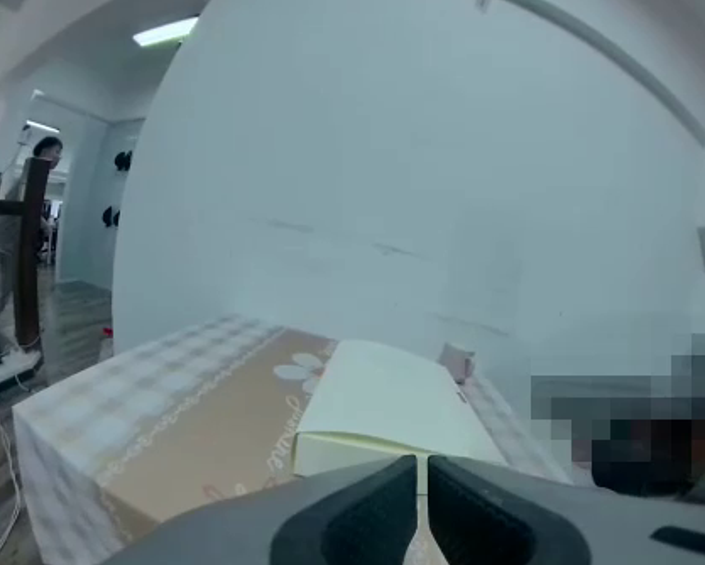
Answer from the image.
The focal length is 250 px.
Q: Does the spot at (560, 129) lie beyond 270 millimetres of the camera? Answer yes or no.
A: Yes
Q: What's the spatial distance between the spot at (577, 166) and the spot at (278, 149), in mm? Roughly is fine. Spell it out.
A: Nine hundred twelve millimetres
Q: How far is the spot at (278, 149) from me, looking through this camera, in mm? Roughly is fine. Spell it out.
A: Seven hundred thirty-seven millimetres
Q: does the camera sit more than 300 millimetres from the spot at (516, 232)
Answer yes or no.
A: Yes
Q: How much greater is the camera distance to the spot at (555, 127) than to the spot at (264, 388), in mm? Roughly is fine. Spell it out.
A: Two hundred seven millimetres
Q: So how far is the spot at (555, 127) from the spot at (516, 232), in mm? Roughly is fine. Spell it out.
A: Three hundred ninety-four millimetres
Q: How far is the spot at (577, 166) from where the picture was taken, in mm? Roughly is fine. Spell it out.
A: Six hundred six millimetres
